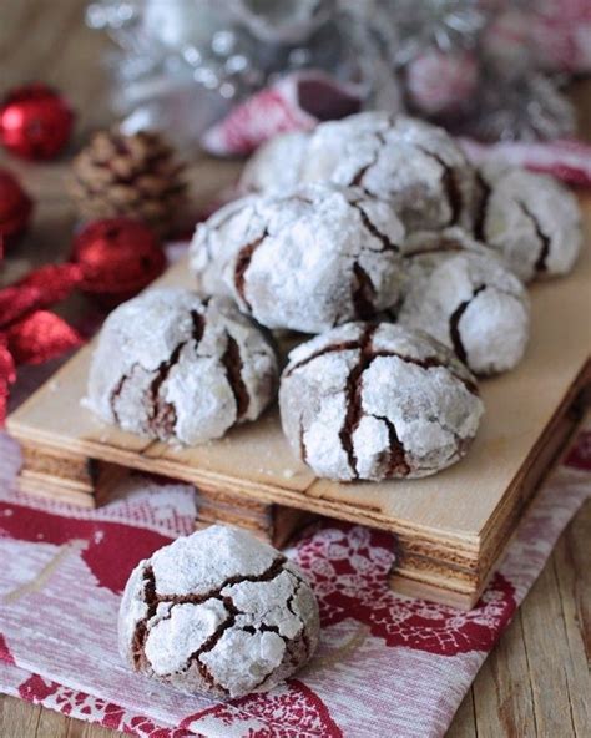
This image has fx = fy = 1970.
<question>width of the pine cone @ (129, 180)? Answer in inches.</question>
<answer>approximately 1.4 inches</answer>
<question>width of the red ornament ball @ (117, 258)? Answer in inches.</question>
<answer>approximately 0.9 inches</answer>
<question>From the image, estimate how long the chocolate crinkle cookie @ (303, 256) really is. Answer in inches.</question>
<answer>approximately 2.0 inches</answer>
